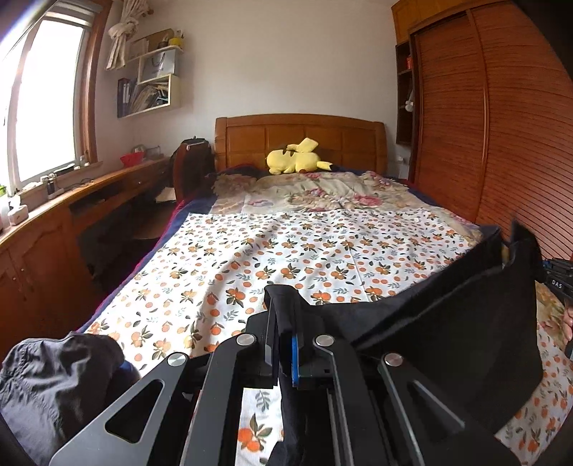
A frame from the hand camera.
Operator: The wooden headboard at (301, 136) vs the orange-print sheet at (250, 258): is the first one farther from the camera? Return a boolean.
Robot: True
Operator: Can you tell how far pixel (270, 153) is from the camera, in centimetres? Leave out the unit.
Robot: 158.8
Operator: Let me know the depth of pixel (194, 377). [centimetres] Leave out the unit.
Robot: 6.2
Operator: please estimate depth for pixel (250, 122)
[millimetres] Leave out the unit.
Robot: 1639
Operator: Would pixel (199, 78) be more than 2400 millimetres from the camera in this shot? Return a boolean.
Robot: False
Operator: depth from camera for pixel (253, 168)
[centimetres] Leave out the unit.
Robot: 160.9
